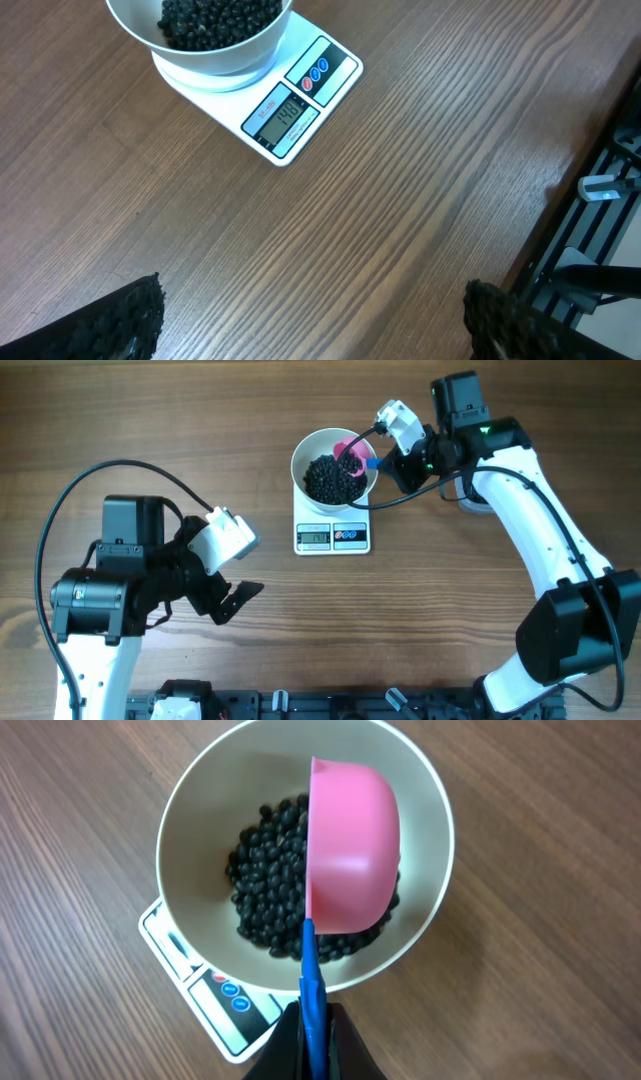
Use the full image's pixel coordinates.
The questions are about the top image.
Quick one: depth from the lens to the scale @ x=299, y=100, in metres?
about 0.343 m
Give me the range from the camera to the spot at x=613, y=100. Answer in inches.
about 14.9 in
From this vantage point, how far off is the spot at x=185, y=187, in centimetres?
about 33.6 cm
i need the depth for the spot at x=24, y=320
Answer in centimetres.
about 30.3 cm
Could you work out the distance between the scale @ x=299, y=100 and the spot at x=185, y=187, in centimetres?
about 14.9 cm
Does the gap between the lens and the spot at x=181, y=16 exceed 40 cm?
no
